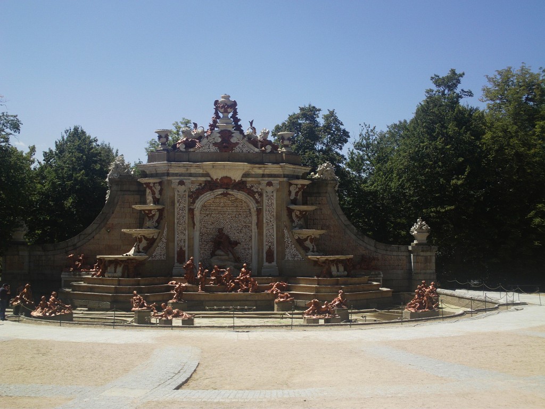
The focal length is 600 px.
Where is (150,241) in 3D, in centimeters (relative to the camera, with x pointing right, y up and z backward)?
(-579, -175, -2841)

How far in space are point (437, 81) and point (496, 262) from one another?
14701 mm

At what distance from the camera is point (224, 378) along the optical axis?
41.8ft

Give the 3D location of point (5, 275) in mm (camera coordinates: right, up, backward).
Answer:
(-12984, -3431, -29141)

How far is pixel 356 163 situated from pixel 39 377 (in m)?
34.8

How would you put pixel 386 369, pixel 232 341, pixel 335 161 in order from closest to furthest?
1. pixel 386 369
2. pixel 232 341
3. pixel 335 161

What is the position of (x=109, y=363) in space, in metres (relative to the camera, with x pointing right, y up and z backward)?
(-3.76, -3.69, -13.87)

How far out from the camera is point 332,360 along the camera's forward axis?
47.5 ft

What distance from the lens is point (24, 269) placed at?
29.5m

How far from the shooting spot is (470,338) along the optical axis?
17.2 metres

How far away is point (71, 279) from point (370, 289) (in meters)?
14.1

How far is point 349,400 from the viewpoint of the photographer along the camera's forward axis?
1095 cm

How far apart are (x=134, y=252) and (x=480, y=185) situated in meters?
21.2

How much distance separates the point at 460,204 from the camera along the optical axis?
3603cm

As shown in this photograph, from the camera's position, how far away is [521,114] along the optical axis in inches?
1628

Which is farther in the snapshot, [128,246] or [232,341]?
[128,246]

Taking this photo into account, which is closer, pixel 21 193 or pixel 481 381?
pixel 481 381

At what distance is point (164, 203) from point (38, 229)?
14.3 meters

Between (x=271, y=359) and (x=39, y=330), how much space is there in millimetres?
8663

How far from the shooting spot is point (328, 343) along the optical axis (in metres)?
16.8

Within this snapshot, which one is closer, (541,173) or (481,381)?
(481,381)

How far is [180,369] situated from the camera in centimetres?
1337

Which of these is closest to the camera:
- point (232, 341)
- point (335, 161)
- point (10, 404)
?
point (10, 404)
